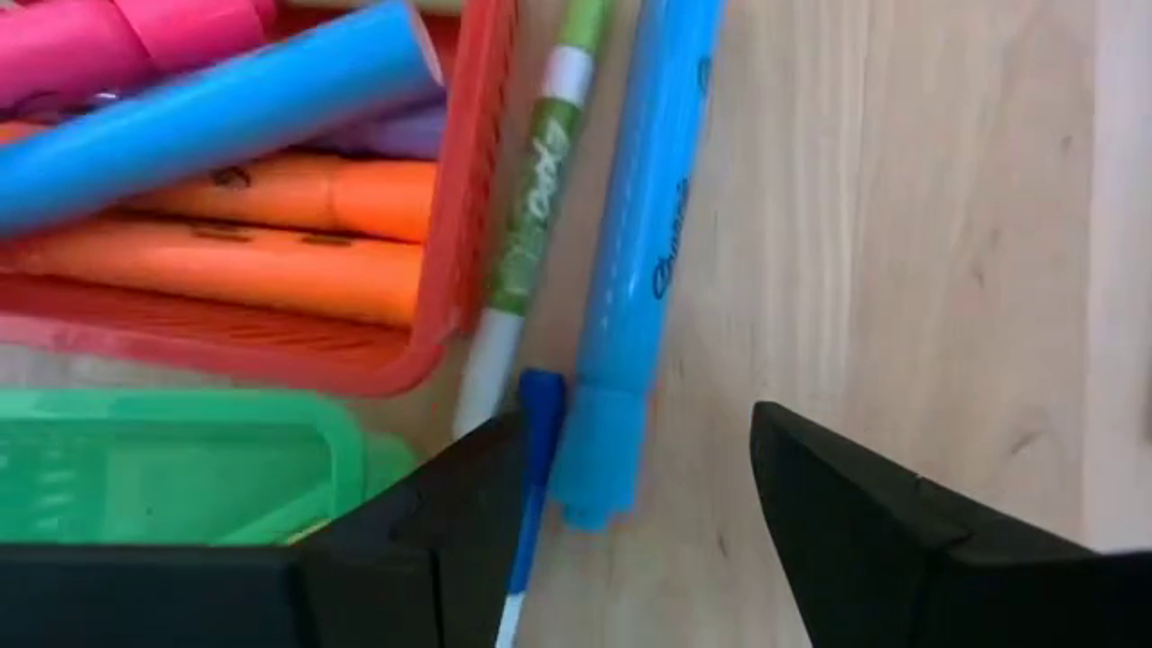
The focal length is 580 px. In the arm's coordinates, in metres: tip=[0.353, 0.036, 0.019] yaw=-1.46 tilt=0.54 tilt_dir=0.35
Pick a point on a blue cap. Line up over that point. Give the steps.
Blue cap: pixel (602, 438)
Going straight down, the gripper lands at: (638, 425)
Offset right in the image ≈ -0.007 m
Offset up in the image ≈ -0.002 m
Image right, in the arm's axes = (cos(yaw), sin(yaw)) = (cos(-1.46), sin(-1.46)) = (0.111, -0.994)
Image up, in the arm's axes = (-sin(yaw), cos(yaw)) = (0.994, 0.111)
Move = offset right * image right + offset up * image up = -0.007 * (0.111, -0.994) + (-0.002) * (0.994, 0.111) = (-0.003, 0.007) m
New position = tip + move = (0.353, 0.036) + (-0.003, 0.007) = (0.350, 0.043) m
Length of the move = sqrt((-0.003)^2 + 0.007^2) = 0.008 m
Lined up already (within 0.02 m)? 0.008 < 0.02, so yes
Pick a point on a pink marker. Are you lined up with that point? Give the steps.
Pink marker: pixel (85, 47)
Going straight down, the gripper lands at: (638, 425)
Offset right in the image ≈ -0.108 m
Offset up in the image ≈ 0.073 m
Image right, in the arm's axes = (cos(yaw), sin(yaw)) = (cos(-1.46), sin(-1.46)) = (0.111, -0.994)
Image up, in the arm's axes = (-sin(yaw), cos(yaw)) = (0.994, 0.111)
Move = offset right * image right + offset up * image up = -0.108 * (0.111, -0.994) + 0.073 * (0.994, 0.111) = (0.061, 0.115) m
New position = tip + move = (0.353, 0.036) + (0.061, 0.115) = (0.414, 0.151) m
Length of the move = sqrt(0.061^2 + 0.115^2) = 0.130 m
Lined up (within 0.02 m)? 0.130 >= 0.02, so no
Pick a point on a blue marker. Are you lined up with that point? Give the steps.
Blue marker: pixel (670, 74)
Going straight down, the gripper lands at: (638, 425)
Offset right in the image ≈ 0.008 m
Offset up in the image ≈ 0.069 m
Image right, in the arm's axes = (cos(yaw), sin(yaw)) = (cos(-1.46), sin(-1.46)) = (0.111, -0.994)
Image up, in the arm's axes = (-sin(yaw), cos(yaw)) = (0.994, 0.111)
Move = offset right * image right + offset up * image up = 0.008 * (0.111, -0.994) + 0.069 * (0.994, 0.111) = (0.069, 0.000) m
New position = tip + move = (0.353, 0.036) + (0.069, 0.000) = (0.422, 0.036) m
Length of the move = sqrt(0.069^2 + 0.000^2) = 0.069 m
Lined up (within 0.02 m)? 0.069 >= 0.02, so no
